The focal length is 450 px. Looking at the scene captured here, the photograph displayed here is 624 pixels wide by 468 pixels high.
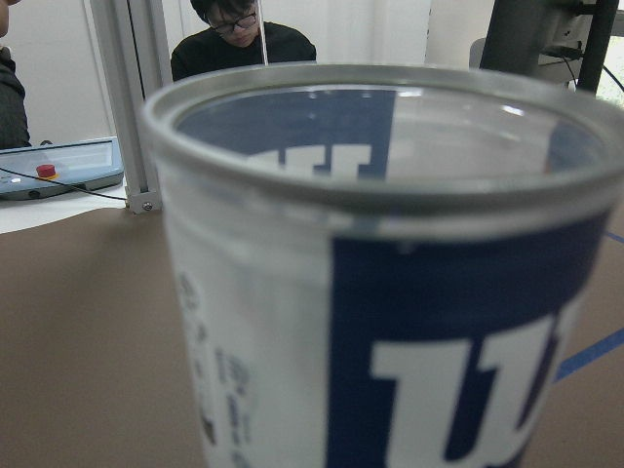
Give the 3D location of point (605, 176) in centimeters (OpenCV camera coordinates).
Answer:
(11.2, -2.2, 17.2)

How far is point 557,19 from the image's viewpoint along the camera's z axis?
907mm

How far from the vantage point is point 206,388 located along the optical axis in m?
0.131

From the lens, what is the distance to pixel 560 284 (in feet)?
0.482

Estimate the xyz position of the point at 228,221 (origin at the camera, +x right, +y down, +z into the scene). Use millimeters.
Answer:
(-18, -3, 99)

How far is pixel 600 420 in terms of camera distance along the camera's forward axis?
270 millimetres

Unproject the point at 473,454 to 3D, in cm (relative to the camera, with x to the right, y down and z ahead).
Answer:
(4.8, 6.6, 13.5)

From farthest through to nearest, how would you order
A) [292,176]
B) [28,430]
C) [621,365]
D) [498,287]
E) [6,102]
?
[6,102] → [621,365] → [28,430] → [498,287] → [292,176]

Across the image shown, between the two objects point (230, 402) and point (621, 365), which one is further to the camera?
point (621, 365)

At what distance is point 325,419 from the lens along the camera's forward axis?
0.106 meters

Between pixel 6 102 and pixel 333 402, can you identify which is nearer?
pixel 333 402

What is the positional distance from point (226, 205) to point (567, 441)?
0.859 ft

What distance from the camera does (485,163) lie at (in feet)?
0.609

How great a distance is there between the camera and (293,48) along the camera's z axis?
57.57 inches

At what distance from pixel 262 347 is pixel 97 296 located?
12.65 inches

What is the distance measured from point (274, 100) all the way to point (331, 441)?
114 mm

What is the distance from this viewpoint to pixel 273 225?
93mm

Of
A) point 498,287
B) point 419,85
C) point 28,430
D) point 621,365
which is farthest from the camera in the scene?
point 621,365

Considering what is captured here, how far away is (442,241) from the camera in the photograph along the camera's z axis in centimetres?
9.8

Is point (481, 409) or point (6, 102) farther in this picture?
point (6, 102)

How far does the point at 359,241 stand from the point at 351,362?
2.9cm

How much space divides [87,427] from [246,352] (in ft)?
0.704

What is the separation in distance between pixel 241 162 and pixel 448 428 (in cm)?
8.9
